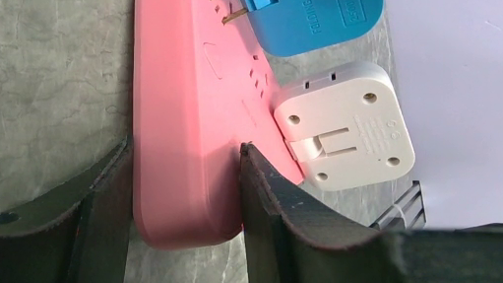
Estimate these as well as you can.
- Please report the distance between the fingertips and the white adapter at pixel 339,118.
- 8.3 centimetres
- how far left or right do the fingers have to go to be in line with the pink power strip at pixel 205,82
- 0.6 centimetres right
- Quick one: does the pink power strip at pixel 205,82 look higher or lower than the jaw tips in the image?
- higher
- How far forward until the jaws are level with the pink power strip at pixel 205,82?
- 1.5 centimetres
